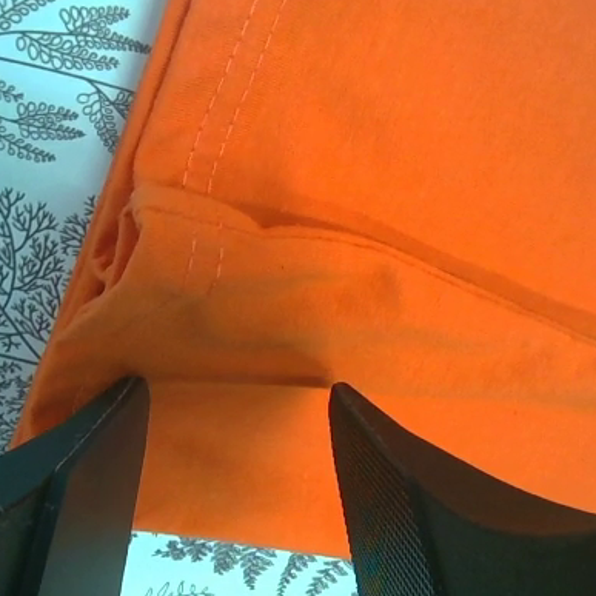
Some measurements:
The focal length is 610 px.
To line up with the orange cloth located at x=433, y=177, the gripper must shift right.
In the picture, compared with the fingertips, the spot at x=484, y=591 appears lower.
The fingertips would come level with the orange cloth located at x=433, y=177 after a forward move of 0.037 m.
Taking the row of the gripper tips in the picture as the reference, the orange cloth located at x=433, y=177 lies above it.
